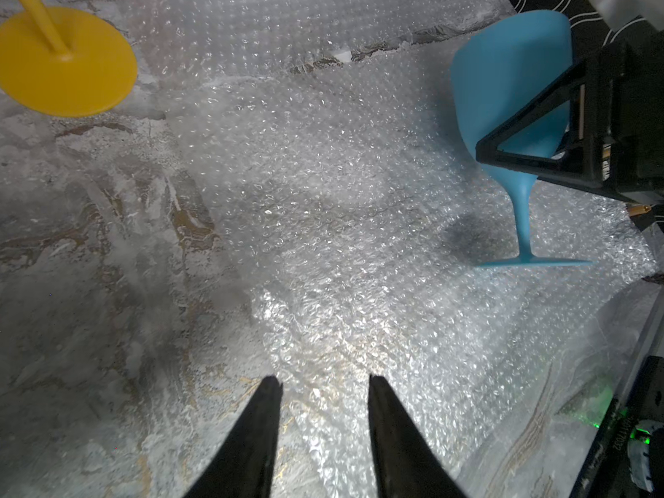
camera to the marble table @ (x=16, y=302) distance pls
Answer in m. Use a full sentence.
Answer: The range from the camera to the marble table @ (x=16, y=302) is 0.144 m.
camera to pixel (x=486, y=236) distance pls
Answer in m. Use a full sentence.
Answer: The range from the camera to pixel (x=486, y=236) is 0.267 m.
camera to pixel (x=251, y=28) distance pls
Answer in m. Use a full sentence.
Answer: The range from the camera to pixel (x=251, y=28) is 0.221 m.
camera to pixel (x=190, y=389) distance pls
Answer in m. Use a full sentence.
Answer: The range from the camera to pixel (x=190, y=389) is 0.163 m.
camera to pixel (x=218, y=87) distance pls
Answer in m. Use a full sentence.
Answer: The range from the camera to pixel (x=218, y=87) is 0.202 m.
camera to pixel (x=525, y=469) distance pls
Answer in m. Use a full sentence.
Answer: The range from the camera to pixel (x=525, y=469) is 0.231 m.
